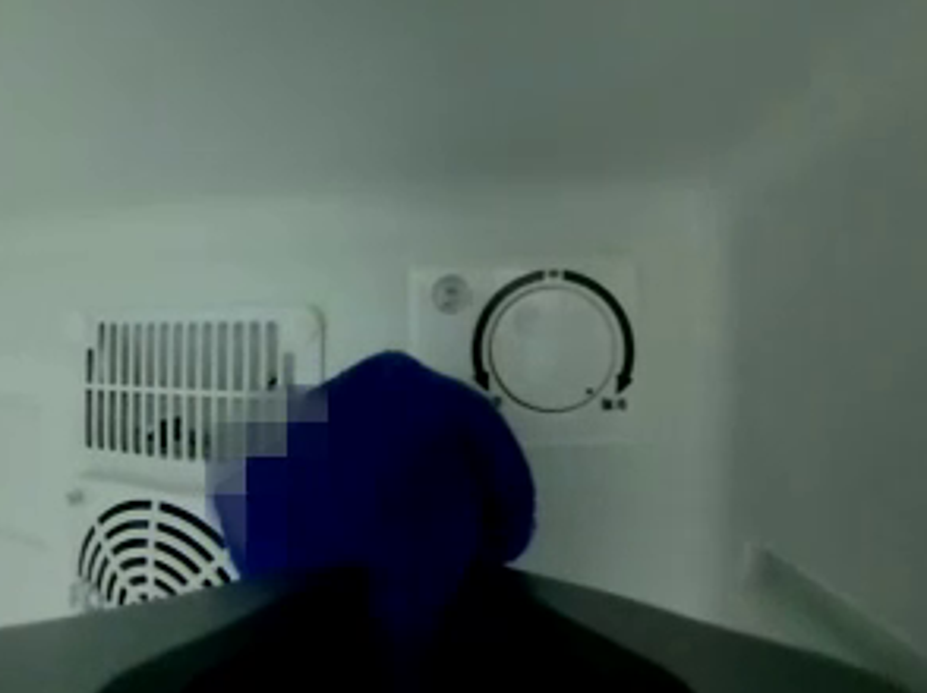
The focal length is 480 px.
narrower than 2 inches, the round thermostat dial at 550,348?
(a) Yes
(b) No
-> (a)
